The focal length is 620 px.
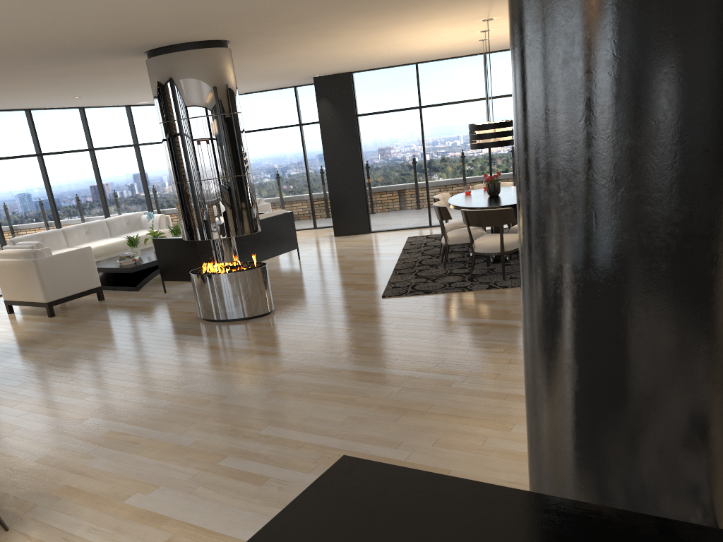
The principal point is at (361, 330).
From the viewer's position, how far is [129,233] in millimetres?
11028

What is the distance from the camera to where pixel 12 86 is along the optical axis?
23.7 ft

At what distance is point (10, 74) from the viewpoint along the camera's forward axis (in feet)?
20.9

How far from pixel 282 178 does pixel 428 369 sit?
28.7ft

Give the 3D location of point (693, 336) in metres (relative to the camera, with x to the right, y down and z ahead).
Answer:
(1.04, 0.02, 1.95)

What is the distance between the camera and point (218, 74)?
5.93 m

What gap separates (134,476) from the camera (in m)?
3.65

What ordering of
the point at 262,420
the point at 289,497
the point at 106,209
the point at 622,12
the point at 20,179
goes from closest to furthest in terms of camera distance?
the point at 622,12 → the point at 289,497 → the point at 262,420 → the point at 20,179 → the point at 106,209

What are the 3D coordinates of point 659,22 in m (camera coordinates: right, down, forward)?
(0.80, -0.83, 1.67)

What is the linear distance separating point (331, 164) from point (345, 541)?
34.2ft

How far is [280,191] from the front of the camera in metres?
12.6

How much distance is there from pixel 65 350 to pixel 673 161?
6.07m

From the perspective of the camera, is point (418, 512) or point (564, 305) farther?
point (564, 305)

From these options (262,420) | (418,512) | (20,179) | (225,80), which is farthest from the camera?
(20,179)

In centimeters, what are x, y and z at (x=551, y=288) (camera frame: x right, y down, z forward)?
(61, -13, 200)

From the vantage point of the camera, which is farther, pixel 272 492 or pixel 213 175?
pixel 213 175

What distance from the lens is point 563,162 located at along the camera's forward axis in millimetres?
1852

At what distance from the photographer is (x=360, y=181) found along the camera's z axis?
433 inches

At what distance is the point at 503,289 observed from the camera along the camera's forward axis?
6581mm

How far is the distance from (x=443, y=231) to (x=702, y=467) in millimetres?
5760

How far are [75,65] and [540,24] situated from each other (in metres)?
5.95

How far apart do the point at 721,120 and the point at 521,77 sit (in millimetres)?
578

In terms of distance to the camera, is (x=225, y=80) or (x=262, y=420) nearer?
(x=262, y=420)
